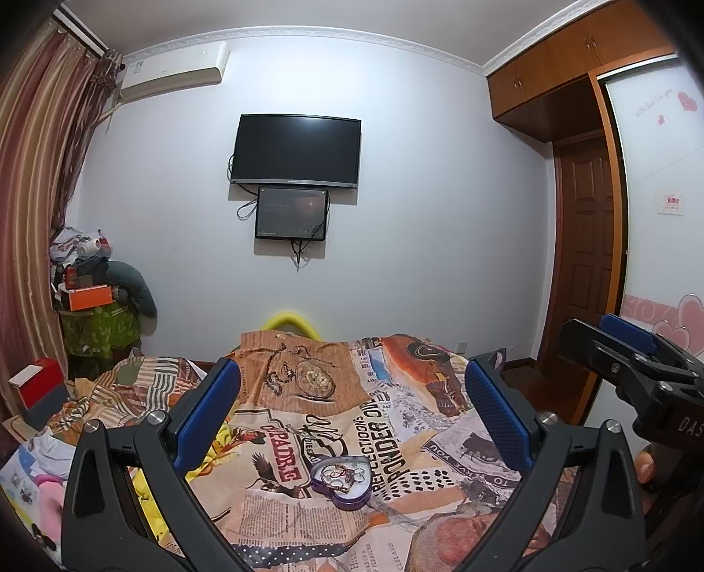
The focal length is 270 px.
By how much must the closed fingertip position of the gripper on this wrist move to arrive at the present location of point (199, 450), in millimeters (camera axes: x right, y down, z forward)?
(-57, 27, -56)

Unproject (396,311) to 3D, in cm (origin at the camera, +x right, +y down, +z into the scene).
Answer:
(28.0, 17.9, 170.6)

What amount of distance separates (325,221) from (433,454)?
1.303 m

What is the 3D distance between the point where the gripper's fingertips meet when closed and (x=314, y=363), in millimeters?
736

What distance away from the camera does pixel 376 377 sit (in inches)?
33.49

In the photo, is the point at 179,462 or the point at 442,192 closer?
the point at 179,462

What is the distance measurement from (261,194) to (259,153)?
24.5 cm

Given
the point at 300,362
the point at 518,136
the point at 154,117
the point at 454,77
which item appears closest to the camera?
the point at 300,362

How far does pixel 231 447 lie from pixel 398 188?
1574 mm

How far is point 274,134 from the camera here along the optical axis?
4.373 feet

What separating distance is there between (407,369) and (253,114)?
5.119ft

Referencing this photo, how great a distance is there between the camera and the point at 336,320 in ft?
5.390

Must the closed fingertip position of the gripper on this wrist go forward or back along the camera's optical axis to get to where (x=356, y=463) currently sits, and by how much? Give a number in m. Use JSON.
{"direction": "forward", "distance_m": 0.247}

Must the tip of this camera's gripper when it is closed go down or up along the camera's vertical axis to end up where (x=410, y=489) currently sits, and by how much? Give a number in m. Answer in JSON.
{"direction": "down", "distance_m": 0.265}

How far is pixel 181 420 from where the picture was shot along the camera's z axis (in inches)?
2.83

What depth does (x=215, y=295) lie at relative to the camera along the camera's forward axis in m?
1.480

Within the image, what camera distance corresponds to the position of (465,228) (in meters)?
1.712

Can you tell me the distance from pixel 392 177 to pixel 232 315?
1.296 metres

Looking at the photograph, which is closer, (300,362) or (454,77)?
(300,362)

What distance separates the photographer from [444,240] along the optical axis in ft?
5.559

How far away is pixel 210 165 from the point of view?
53.45 inches

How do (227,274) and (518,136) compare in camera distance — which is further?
(518,136)

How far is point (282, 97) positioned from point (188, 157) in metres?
0.698

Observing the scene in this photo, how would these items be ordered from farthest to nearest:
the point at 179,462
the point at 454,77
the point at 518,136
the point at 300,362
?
1. the point at 518,136
2. the point at 454,77
3. the point at 300,362
4. the point at 179,462

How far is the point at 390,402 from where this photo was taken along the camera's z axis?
1.985 feet

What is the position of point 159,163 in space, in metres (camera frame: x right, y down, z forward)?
(-1.246, -0.776, 1.277)

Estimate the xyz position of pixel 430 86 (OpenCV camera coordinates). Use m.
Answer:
(0.562, -1.421, 1.513)
